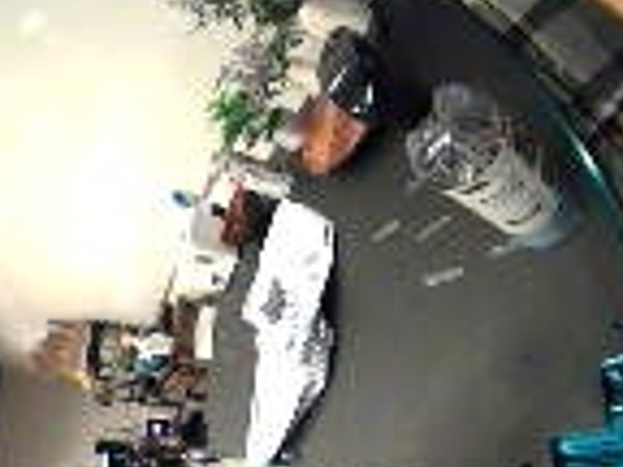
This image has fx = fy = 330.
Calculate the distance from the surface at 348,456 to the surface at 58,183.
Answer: roughly 1.57 metres
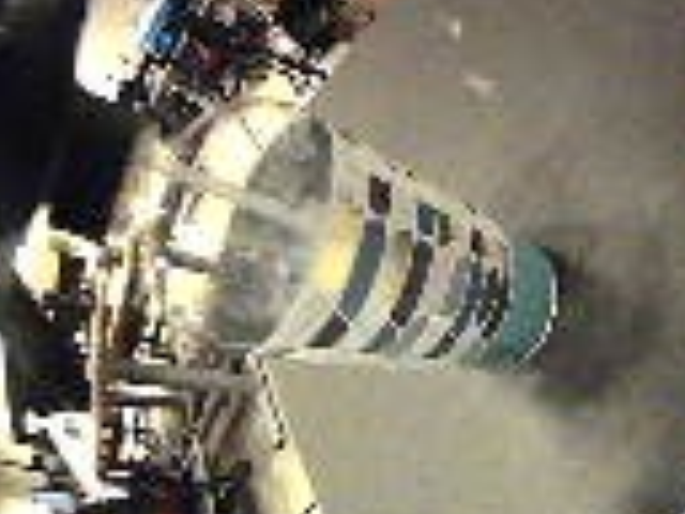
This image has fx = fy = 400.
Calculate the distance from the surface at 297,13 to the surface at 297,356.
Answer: roughly 3.11 metres
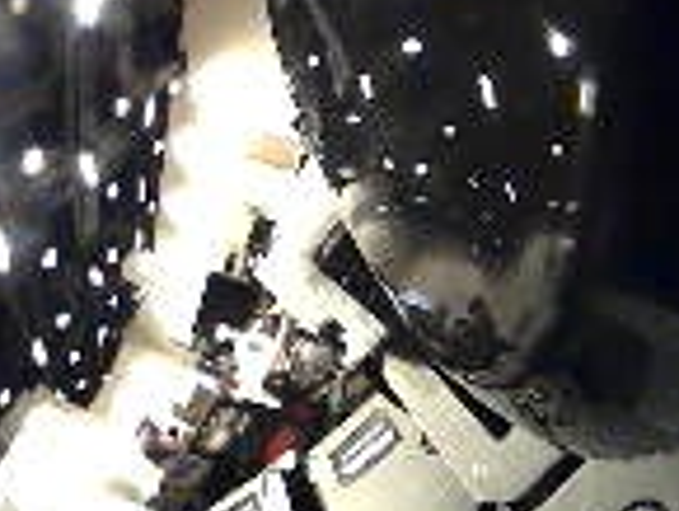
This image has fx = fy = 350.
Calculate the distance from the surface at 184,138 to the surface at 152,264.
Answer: roughly 2.74 metres
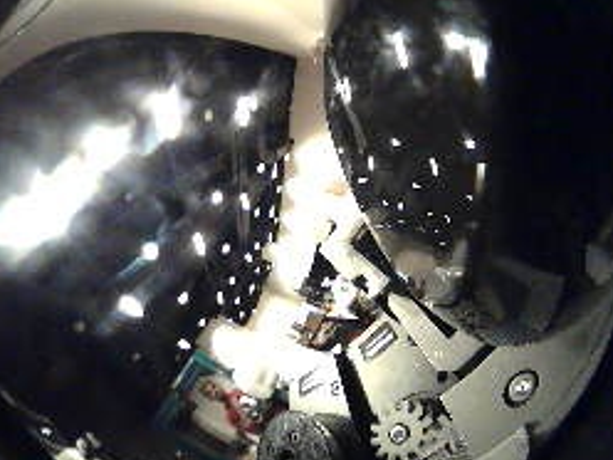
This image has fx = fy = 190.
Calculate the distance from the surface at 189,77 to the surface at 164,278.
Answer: roughly 3.84 metres
